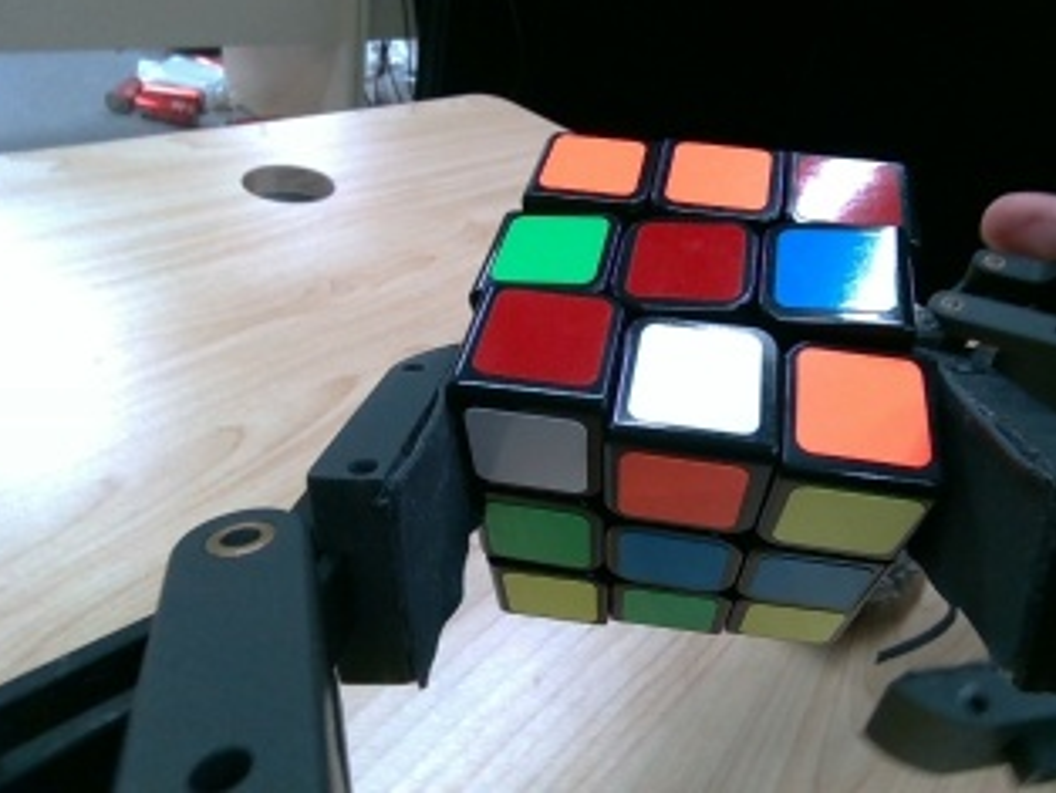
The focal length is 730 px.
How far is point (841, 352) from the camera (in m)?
0.095
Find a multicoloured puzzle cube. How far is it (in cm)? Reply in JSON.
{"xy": [693, 396], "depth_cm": 9.0}
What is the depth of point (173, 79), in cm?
202.5
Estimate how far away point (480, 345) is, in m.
0.095
